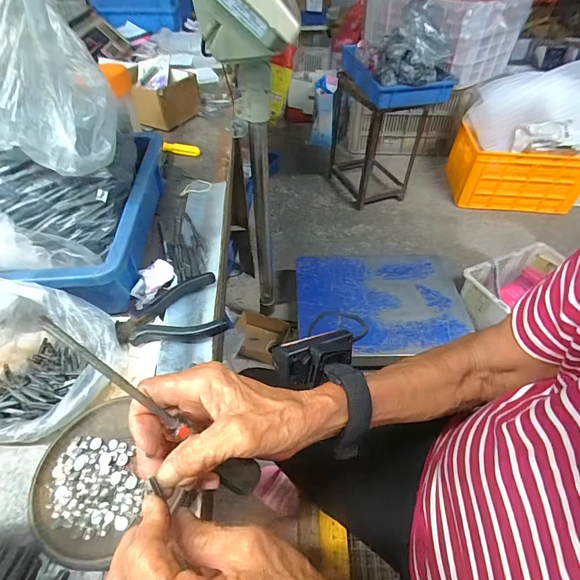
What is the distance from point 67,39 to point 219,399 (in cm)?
42.4

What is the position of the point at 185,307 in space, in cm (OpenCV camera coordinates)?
(-11.2, 1.9, 38.3)

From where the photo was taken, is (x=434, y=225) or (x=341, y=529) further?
(x=434, y=225)

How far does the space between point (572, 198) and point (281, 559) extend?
182.4 centimetres

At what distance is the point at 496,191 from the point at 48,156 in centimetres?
163.8

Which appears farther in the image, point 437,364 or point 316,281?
point 316,281

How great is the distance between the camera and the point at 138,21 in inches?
45.60

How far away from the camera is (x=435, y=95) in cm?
121.2

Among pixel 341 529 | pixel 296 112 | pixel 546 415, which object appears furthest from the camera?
pixel 296 112

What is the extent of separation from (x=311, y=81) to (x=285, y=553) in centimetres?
228.7

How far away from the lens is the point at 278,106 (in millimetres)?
2079

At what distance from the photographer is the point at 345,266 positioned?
1188mm

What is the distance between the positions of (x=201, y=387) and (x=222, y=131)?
569 millimetres

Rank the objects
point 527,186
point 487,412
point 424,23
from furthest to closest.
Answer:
point 527,186
point 424,23
point 487,412

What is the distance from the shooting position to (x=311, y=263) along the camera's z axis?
46.74 inches

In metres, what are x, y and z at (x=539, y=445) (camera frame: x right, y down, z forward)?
(0.157, 0.098, 0.227)

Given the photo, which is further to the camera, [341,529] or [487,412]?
[341,529]

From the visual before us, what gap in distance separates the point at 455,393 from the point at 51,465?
32.9 centimetres

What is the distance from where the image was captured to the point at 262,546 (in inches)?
6.95

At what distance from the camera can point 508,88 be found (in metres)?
1.432

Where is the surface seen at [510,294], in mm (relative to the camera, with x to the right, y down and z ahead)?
(780, 16, 1272)

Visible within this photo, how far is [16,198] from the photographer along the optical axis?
1.149 feet

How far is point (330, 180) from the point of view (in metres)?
1.745
